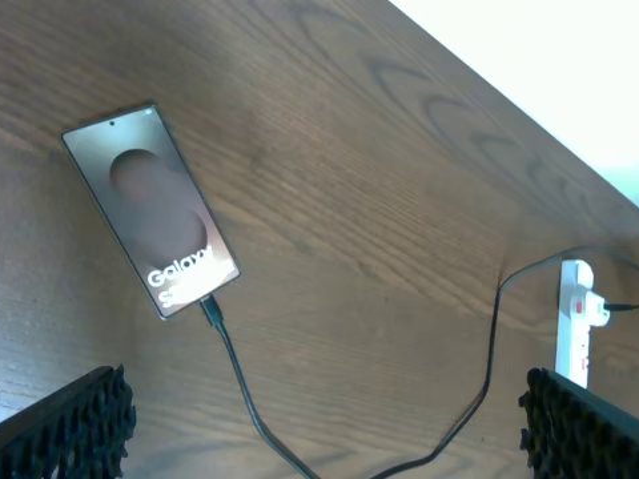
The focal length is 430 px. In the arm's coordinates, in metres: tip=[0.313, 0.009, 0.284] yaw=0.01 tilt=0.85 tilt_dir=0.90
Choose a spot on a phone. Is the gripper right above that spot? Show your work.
Phone: pixel (124, 152)
Spot straight below the gripper: (113, 335)
Offset right in the image ≈ -0.007 m, ignoring height (the point only appears right of the landing spot because of the viewpoint)
Offset up in the image ≈ 0.143 m
Image right, in the arm's axes = (cos(yaw), sin(yaw)) = (cos(0.01), sin(0.01)) = (1.000, 0.010)
Image up, in the arm's axes = (-sin(yaw), cos(yaw)) = (-0.010, 1.000)
Move = offset right * image right + offset up * image up = -0.007 * (1.000, 0.010) + 0.143 * (-0.010, 1.000) = (-0.008, 0.143) m
Goal = tip + move = (0.313, 0.009) + (-0.008, 0.143) = (0.305, 0.152) m
Distance to move = sqrt((-0.008)^2 + 0.143^2) = 0.143 m
Lined up (within 0.02 m)? 0.143 >= 0.02, so no
